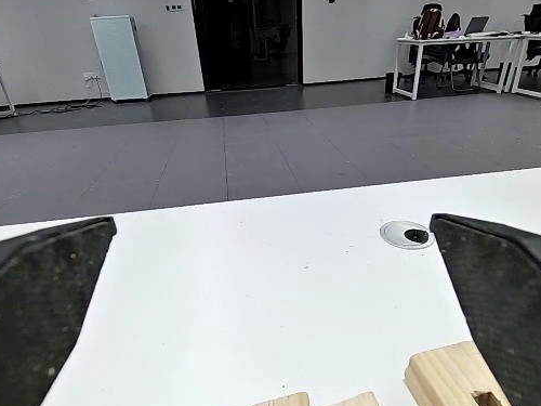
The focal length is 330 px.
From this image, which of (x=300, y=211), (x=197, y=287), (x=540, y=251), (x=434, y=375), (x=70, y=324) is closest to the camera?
(x=540, y=251)

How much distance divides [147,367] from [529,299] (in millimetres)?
270

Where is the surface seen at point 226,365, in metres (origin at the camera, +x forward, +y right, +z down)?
(0.252, -0.034, 0.126)

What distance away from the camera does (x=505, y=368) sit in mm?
64

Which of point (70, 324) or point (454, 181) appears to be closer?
point (70, 324)

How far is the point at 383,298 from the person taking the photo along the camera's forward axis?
11.83 inches

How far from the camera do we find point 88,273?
0.086 metres

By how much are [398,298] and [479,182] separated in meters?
0.332

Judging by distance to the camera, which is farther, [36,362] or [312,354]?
[312,354]

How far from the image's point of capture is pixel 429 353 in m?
0.218

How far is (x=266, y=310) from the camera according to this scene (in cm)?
30.1

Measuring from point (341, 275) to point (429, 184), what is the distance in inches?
10.98

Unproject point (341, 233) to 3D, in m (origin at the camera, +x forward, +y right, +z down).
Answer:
(0.406, 0.090, 0.038)

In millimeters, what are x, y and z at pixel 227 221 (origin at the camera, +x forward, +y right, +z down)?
(457, -59, 26)

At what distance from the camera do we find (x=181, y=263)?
1.247ft

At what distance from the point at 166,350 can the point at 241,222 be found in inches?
8.20

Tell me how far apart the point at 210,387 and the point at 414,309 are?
18.4 cm

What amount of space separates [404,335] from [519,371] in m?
0.223

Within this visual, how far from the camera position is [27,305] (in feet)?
0.219

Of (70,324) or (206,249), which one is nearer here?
(70,324)

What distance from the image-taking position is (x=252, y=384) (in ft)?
0.770

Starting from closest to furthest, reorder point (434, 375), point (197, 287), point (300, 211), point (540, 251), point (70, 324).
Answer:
point (540, 251), point (70, 324), point (434, 375), point (197, 287), point (300, 211)

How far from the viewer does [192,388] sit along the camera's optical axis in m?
0.238
